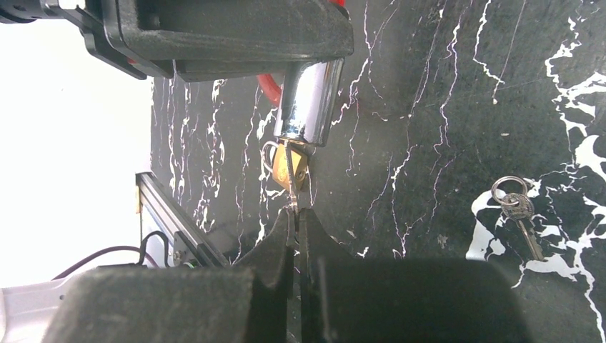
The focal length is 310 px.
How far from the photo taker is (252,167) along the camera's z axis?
334 millimetres

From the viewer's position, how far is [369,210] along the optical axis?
0.225 meters

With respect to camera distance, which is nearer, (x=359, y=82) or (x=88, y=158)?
(x=359, y=82)

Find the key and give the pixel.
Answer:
(291, 182)

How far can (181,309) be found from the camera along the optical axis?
3.1cm

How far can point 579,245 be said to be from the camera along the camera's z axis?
139 millimetres

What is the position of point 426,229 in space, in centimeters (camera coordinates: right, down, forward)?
(7.7, 3.4, 19.3)

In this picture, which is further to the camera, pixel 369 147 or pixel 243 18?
pixel 369 147

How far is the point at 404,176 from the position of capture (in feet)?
0.658

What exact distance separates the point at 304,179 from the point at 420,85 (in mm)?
126

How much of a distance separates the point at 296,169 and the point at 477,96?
14.4 cm

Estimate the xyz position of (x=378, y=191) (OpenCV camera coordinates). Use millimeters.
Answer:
(52, 11, 217)

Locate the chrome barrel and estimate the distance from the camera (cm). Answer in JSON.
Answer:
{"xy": [309, 100], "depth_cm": 13.0}

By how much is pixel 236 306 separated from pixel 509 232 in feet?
0.563

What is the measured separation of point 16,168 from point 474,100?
0.688 m

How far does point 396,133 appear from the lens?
0.663ft

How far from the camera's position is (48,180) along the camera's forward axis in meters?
0.563

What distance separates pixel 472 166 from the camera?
169mm
